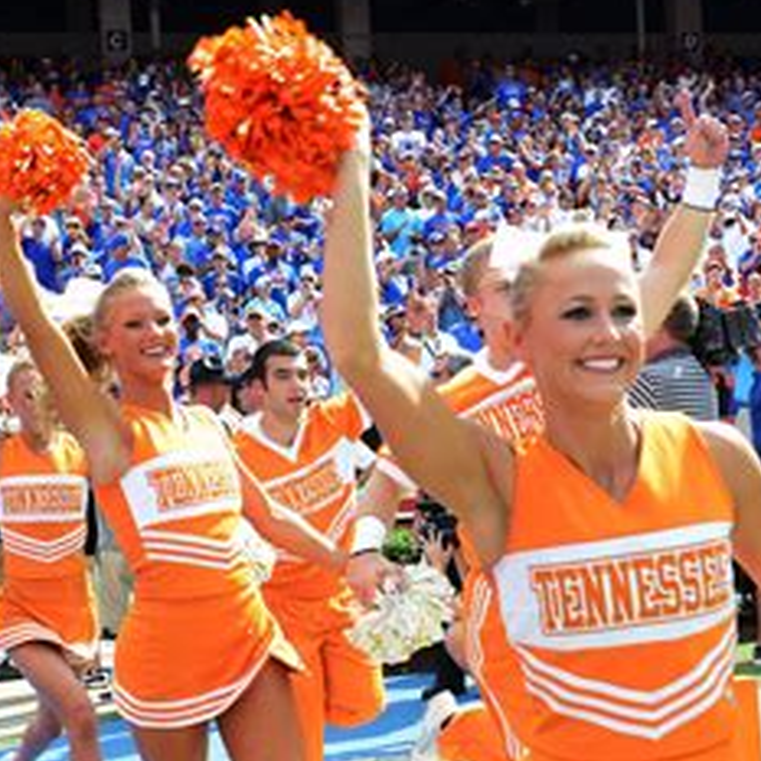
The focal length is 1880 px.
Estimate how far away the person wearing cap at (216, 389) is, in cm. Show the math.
Opposite edges: (210, 358), (230, 430)
Physical size ≈ 35.0 cm
Size in pixels = √((230 - 210)² + (430 - 358)²) = 75 px
Depth = focal length × physical size / size in pixels = 1880 × 35.0 / 75 = 877.3 cm
